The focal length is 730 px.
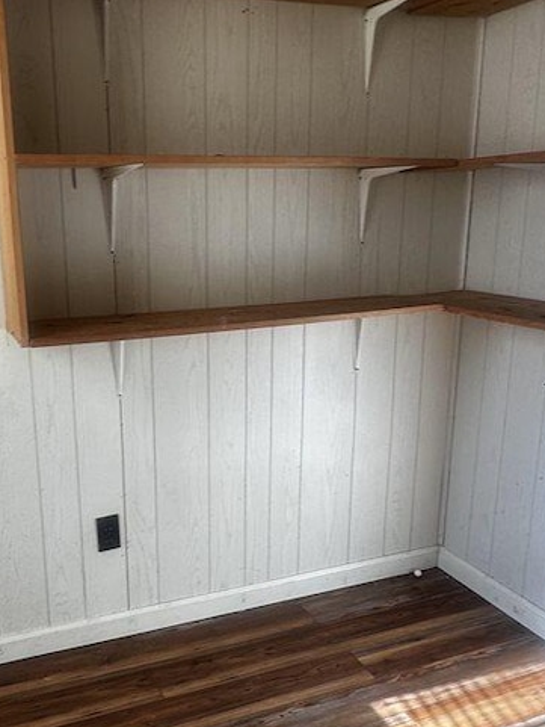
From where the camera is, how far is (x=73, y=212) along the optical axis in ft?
6.96

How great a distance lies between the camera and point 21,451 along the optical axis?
2.18 metres

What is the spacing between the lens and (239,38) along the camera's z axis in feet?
7.48

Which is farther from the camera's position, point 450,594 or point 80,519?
point 450,594

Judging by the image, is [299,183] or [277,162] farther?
[299,183]

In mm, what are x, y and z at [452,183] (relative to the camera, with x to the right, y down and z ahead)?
(631, -634, 2711)

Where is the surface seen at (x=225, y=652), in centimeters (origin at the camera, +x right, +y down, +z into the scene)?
(-16, 97, 239)

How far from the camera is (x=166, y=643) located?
2.43 m

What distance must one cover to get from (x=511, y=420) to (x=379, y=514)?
0.61m

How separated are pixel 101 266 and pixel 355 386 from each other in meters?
1.02

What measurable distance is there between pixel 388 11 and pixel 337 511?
169cm

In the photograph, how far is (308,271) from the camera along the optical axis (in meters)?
2.51

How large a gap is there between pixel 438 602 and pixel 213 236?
1583 mm

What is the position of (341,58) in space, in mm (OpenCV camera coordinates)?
(217, -982, 2451)

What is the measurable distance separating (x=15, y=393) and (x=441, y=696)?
1.59m

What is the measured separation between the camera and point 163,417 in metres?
2.37

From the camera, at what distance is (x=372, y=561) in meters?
2.88

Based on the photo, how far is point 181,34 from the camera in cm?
220

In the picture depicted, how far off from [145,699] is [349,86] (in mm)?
2050

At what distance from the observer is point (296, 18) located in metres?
2.35
